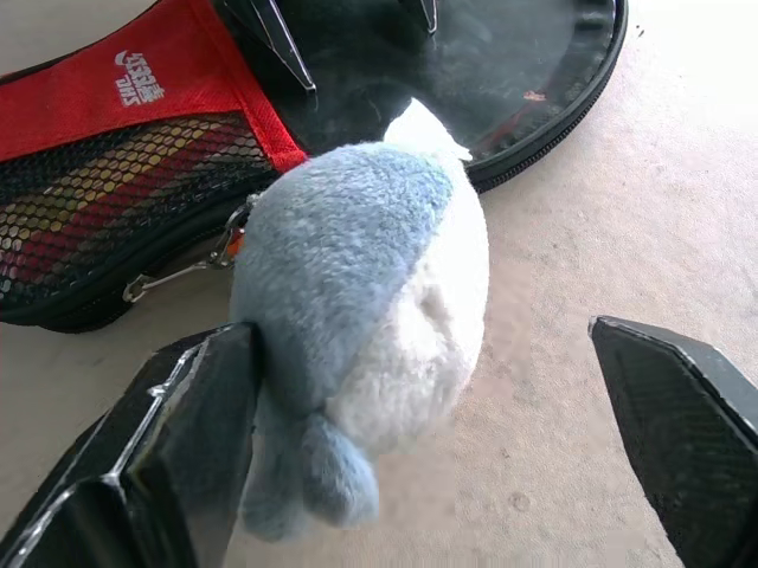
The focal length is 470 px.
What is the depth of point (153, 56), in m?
0.17
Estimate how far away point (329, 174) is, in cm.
9.4
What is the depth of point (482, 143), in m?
0.16
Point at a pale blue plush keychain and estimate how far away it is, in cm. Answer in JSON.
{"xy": [361, 271], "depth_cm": 8.8}
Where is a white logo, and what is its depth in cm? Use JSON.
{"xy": [137, 88], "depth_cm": 16.5}
